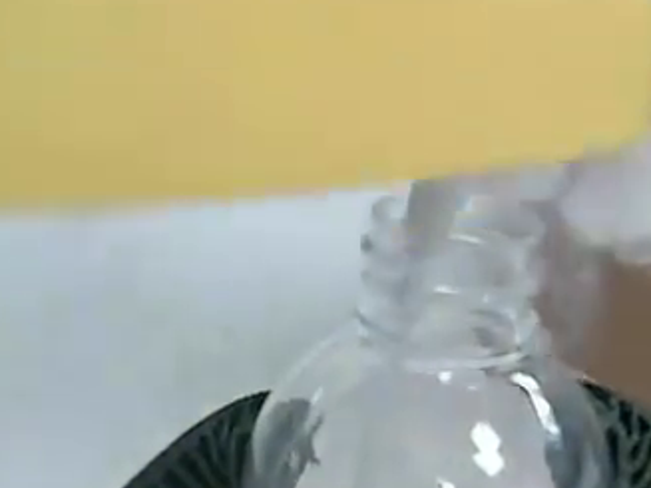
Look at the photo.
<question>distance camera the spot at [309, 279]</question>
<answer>approx. 30 cm</answer>
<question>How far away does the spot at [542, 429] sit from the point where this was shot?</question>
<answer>approx. 9 cm</answer>
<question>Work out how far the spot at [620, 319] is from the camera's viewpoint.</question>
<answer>approx. 25 cm</answer>
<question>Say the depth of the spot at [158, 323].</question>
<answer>approx. 30 cm</answer>
